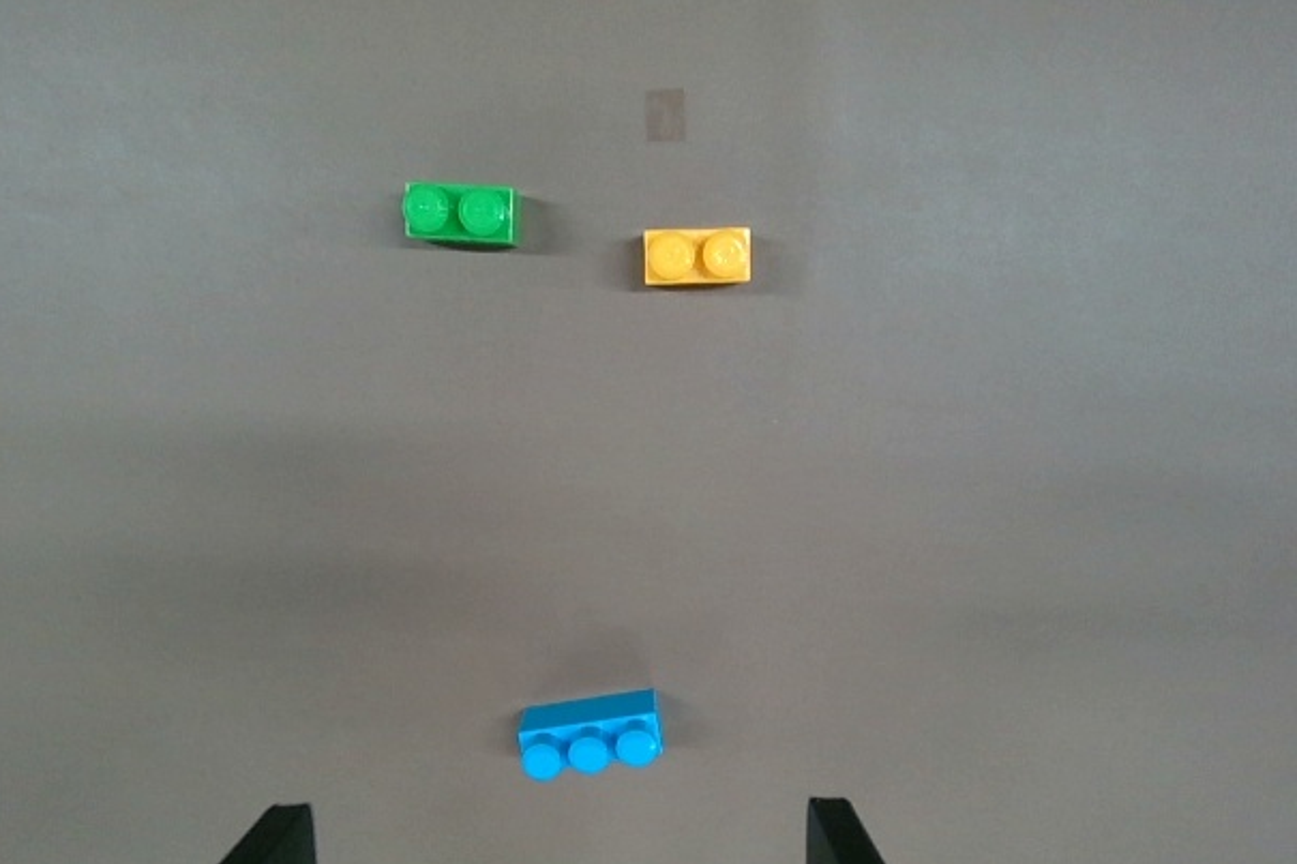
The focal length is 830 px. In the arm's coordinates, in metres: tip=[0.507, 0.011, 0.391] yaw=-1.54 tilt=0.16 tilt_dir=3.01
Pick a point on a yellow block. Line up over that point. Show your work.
Yellow block: at (680, 256)
Spot straight below the gripper: (616, 451)
Offset right in the picture: about 0.040 m
Offset up in the picture: about 0.122 m
Picture right, in the arm's axes = (cos(yaw), sin(yaw)) = (cos(-1.54), sin(-1.54)) = (0.031, -1.000)
Picture up, in the arm's axes = (-sin(yaw), cos(yaw)) = (1.000, 0.031)
Move = offset right * picture right + offset up * picture up = 0.040 * (0.031, -1.000) + 0.122 * (1.000, 0.031) = (0.123, -0.036) m
Goal = tip + move = (0.507, 0.011) + (0.123, -0.036) = (0.630, -0.025) m
Length of the move = sqrt(0.123^2 + (-0.036)^2) = 0.128 m
Lined up before moving (within 0.02 m)? 0.128 >= 0.02, so no
